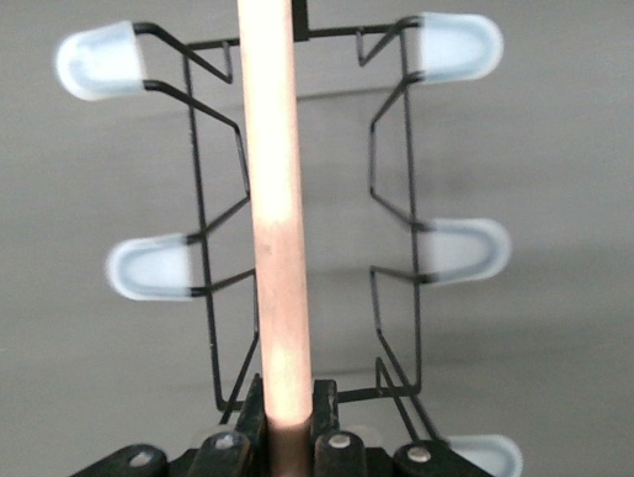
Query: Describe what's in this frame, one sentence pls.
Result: A tan or copper-toned rod runs up the middle in front of a black wire rack with pale translucent tips on its prongs, against a plain grey surface, with black gripper parts at the bottom edge.
Query: Of the two, the pale-tipped pegs @ [456, 250] and the spot at [382, 293], which one is farther back? Answer in a sentence.
Result: Between the spot at [382, 293] and the pale-tipped pegs @ [456, 250], the one that lies farther from the camera is the spot at [382, 293].
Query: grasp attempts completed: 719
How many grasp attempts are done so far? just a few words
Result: 719 grasp attempts
Query: Which one is closer to the lens, the spot at [467, 346] or the spot at [280, 47], in this image? Answer in a sentence.
Result: Of the spot at [467, 346] and the spot at [280, 47], the lower depth value goes to the spot at [280, 47].
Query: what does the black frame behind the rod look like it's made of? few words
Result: Bent metal wire
Query: Could you estimate how far the spot at [389, 395] is from the camera (inches)? Tell me briefly.
Result: The scene depth at the spot at [389, 395] is 17 in.
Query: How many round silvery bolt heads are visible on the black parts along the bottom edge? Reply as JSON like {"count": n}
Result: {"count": 4}
